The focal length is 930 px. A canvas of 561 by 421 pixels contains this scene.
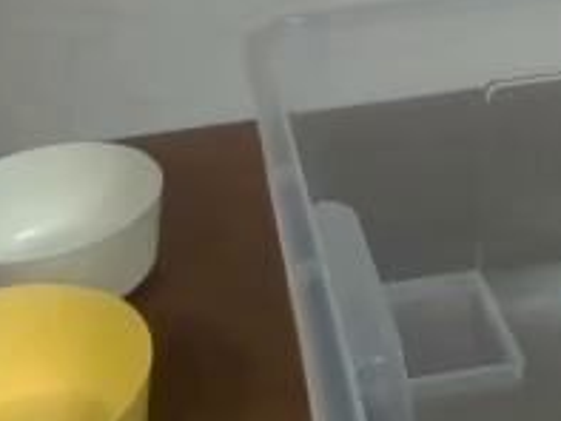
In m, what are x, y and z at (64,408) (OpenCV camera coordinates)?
(-0.087, 0.080, 0.382)

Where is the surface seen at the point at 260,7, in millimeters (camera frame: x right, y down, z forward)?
(-12, -134, 609)

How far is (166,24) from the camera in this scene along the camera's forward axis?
609 mm

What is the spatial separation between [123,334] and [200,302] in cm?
8.4

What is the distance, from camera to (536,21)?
0.374m

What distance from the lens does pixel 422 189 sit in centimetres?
40.6

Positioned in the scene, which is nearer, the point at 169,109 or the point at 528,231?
the point at 528,231

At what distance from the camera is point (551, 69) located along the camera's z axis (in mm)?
385

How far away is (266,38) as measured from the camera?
0.372m

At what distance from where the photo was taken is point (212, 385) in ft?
1.282

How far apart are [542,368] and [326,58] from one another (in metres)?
0.155

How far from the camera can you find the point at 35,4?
59.6 centimetres

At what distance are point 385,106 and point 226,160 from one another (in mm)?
210

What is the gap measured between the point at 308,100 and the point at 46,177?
186mm

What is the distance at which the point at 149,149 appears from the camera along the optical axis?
0.614 meters

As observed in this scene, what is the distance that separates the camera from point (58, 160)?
0.510 metres

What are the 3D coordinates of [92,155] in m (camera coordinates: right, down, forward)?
(-0.101, -0.030, 0.508)

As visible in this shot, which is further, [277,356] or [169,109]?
[169,109]

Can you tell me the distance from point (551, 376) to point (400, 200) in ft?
0.327

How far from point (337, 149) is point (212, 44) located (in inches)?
9.76
